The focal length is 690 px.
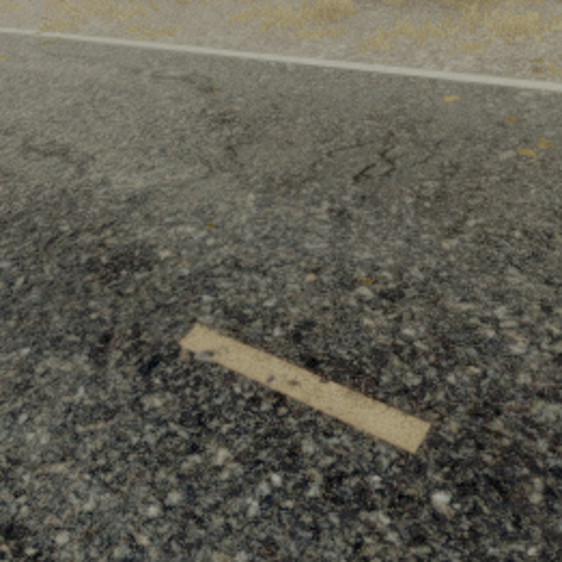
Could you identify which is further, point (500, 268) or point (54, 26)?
point (54, 26)

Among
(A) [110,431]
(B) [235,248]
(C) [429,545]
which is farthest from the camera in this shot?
(B) [235,248]

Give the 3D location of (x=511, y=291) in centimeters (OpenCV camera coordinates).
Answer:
(128, 3, 390)

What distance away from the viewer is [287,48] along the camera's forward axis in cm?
768

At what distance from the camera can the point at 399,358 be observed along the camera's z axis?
12.2 ft

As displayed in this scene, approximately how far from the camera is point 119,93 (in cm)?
717

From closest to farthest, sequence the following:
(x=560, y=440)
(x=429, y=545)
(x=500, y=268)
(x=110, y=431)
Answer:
(x=429, y=545), (x=560, y=440), (x=110, y=431), (x=500, y=268)

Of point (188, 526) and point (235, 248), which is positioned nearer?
point (188, 526)

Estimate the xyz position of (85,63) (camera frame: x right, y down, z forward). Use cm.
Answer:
(-242, -270, 814)

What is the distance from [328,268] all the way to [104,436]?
1.61 meters

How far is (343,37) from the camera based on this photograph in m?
7.67

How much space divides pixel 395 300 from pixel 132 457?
1637 mm

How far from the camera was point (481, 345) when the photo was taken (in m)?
3.67

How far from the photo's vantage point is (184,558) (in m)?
3.18

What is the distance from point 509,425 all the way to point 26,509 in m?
2.31

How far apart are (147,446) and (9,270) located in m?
2.09

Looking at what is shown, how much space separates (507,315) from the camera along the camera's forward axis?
378 centimetres

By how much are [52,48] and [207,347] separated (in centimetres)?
655

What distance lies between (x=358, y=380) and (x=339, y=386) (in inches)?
4.1

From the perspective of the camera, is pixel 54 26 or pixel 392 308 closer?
pixel 392 308

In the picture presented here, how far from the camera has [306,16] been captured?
8.22 metres

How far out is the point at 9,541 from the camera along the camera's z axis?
3.43 metres

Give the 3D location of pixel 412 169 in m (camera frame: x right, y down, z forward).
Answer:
(0.97, -0.84, 5.01)
